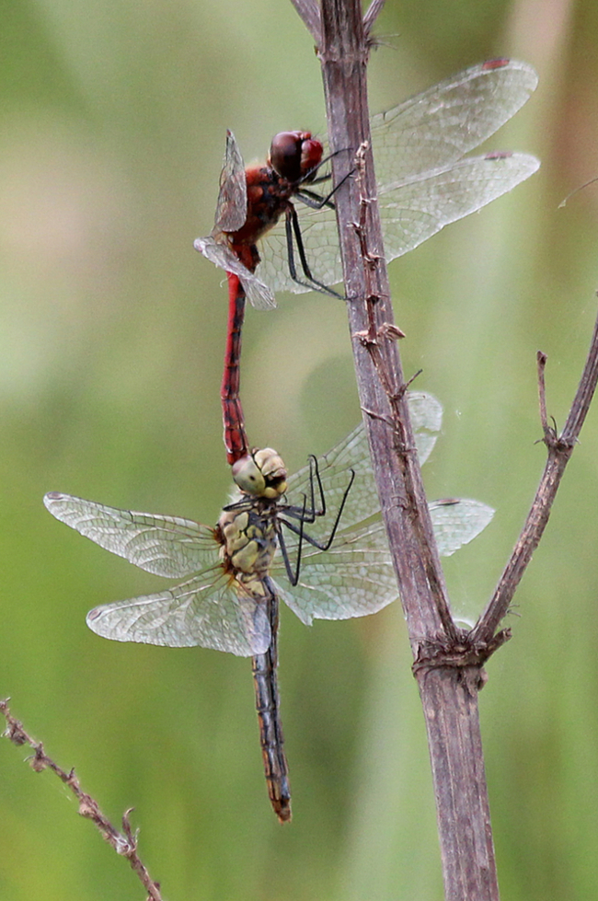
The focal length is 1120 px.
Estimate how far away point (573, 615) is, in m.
0.133
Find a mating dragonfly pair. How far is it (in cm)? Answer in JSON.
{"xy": [331, 490], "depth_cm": 11.8}
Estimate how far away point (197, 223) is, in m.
0.153
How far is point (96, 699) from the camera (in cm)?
13.9
